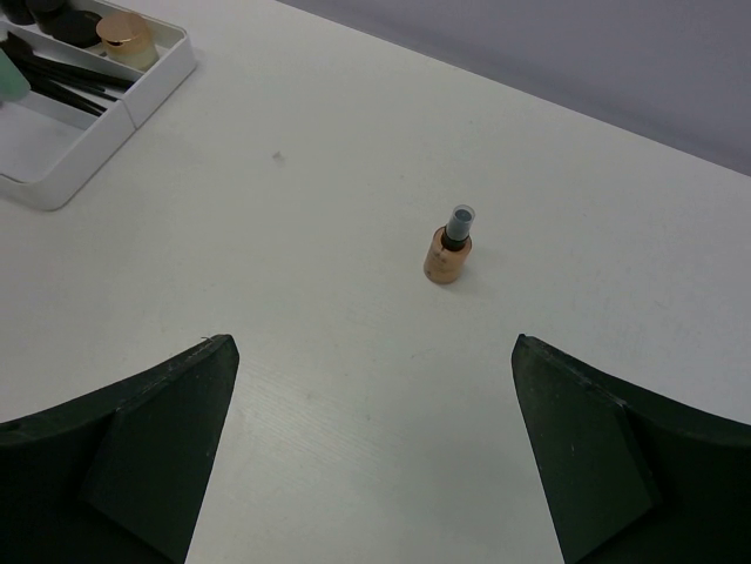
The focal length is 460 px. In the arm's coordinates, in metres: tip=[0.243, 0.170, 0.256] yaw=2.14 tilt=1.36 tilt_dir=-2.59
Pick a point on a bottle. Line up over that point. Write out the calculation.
Bottle: at (450, 249)
Spot straight below the gripper: (349, 459)
Gap right in the image ≈ 0.084 m
Gap up in the image ≈ 0.172 m
Image right, in the arm's axes = (cos(yaw), sin(yaw)) = (cos(2.14), sin(2.14)) = (-0.539, 0.842)
Image up, in the arm's axes = (-sin(yaw), cos(yaw)) = (-0.842, -0.539)
Move = gap right × image right + gap up × image up = 0.084 × (-0.539, 0.842) + 0.172 × (-0.842, -0.539) = (-0.190, -0.022) m
New position = tip + move = (0.243, 0.170) + (-0.190, -0.022) = (0.053, 0.148) m
Distance to move = √((-0.190)² + (-0.022)²) = 0.191 m
Lined up to begin with (within 0.02 m)? 0.191 ≥ 0.02, so no
